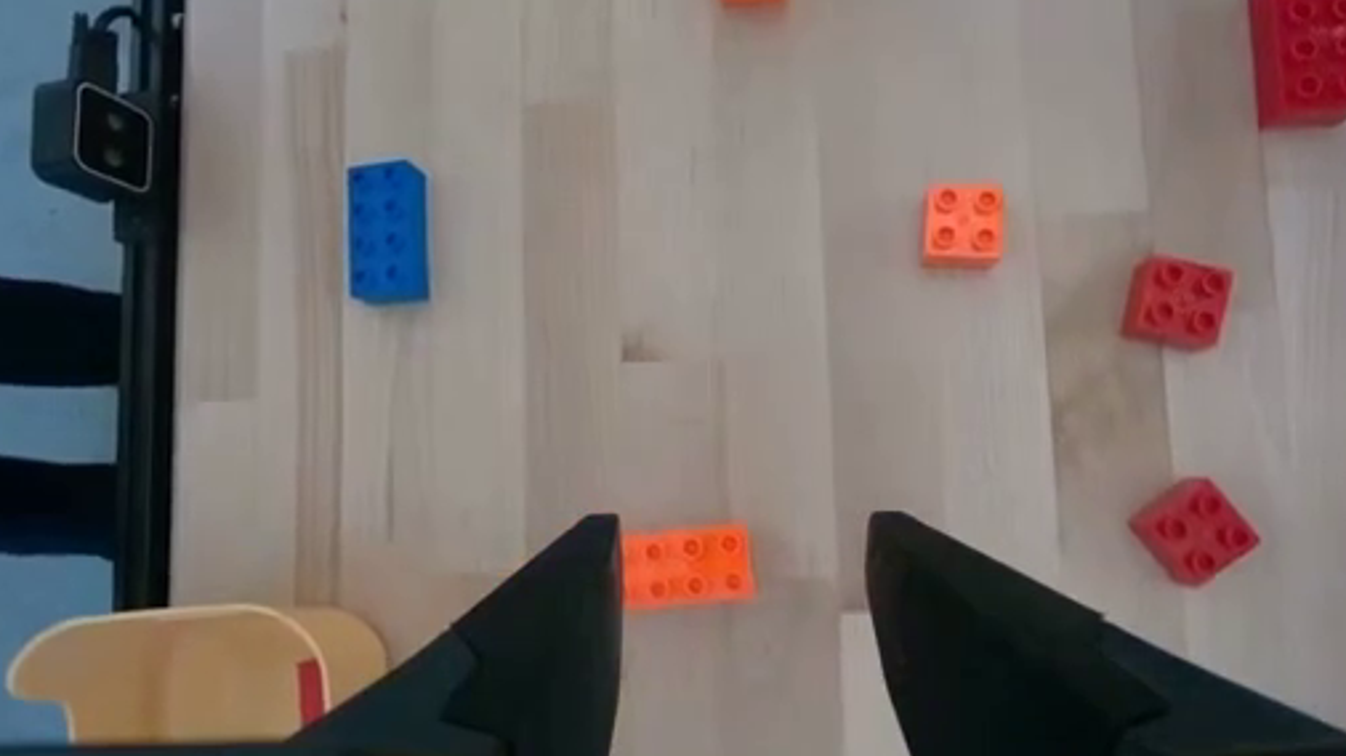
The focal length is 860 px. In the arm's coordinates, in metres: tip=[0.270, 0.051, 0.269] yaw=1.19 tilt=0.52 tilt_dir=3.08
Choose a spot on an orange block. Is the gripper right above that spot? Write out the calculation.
Orange block: at (682, 563)
Going straight down, the gripper lands at: (790, 531)
Offset right in the image ≈ -0.045 m
Offset up in the image ≈ -0.014 m
Image right, in the arm's axes = (cos(yaw), sin(yaw)) = (cos(1.19), sin(1.19)) = (0.372, 0.928)
Image up, in the arm's axes = (-sin(yaw), cos(yaw)) = (-0.928, 0.372)
Move = offset right × image right + offset up × image up = -0.045 × (0.372, 0.928) + (-0.014) × (-0.928, 0.372) = (-0.004, -0.047) m
Goal = tip + move = (0.270, 0.051) + (-0.004, -0.047) = (0.266, 0.004) m
Distance to move = √((-0.004)² + (-0.047)²) = 0.047 m
Lined up (within 0.02 m)? 0.047 ≥ 0.02, so no
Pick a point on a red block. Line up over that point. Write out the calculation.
Red block: at (1190, 528)
Going straight down, the gripper lands at: (790, 531)
Offset right in the image ≈ 0.160 m
Offset up in the image ≈ 0.002 m
Image right, in the arm's axes = (cos(yaw), sin(yaw)) = (cos(1.19), sin(1.19)) = (0.372, 0.928)
Image up, in the arm's axes = (-sin(yaw), cos(yaw)) = (-0.928, 0.372)
Move = offset right × image right + offset up × image up = 0.160 × (0.372, 0.928) + 0.002 × (-0.928, 0.372) = (0.058, 0.149) m
Goal = tip + move = (0.270, 0.051) + (0.058, 0.149) = (0.328, 0.200) m
Distance to move = √(0.058² + 0.149²) = 0.160 m
Lined up before the move (within 0.02 m)? 0.160 ≥ 0.02, so no
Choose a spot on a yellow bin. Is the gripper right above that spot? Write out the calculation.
Yellow bin: at (198, 674)
Going straight down, the gripper lands at: (790, 531)
Offset right in the image ≈ -0.287 m
Offset up in the image ≈ -0.072 m
Image right, in the arm's axes = (cos(yaw), sin(yaw)) = (cos(1.19), sin(1.19)) = (0.372, 0.928)
Image up, in the arm's axes = (-sin(yaw), cos(yaw)) = (-0.928, 0.372)
Move = offset right × image right + offset up × image up = -0.287 × (0.372, 0.928) + (-0.072) × (-0.928, 0.372) = (-0.040, -0.293) m
Goal = tip + move = (0.270, 0.051) + (-0.040, -0.293) = (0.230, -0.242) m
Distance to move = √((-0.040)² + (-0.293)²) = 0.296 m
Lined up (within 0.02 m)? 0.296 ≥ 0.02, so no
